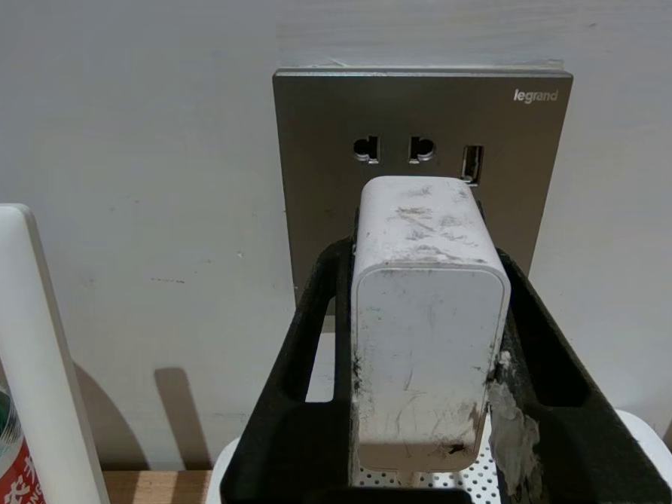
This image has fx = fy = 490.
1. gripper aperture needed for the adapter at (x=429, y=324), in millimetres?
The physical width of the adapter at (x=429, y=324) comes out to 30 millimetres.
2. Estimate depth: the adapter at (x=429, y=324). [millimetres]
The adapter at (x=429, y=324) has a depth from the camera of 94 millimetres.
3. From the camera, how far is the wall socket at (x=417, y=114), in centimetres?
Measured from the camera, the wall socket at (x=417, y=114) is 15.2 centimetres away.
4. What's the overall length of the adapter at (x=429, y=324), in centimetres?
End to end, the adapter at (x=429, y=324) spans about 7.0 centimetres.
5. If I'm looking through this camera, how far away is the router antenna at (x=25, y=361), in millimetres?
Relative to the camera, the router antenna at (x=25, y=361) sits at a depth of 115 millimetres.
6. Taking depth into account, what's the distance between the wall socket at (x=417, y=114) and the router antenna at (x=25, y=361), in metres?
The real-world distance between the wall socket at (x=417, y=114) and the router antenna at (x=25, y=361) is approximately 0.124 metres.
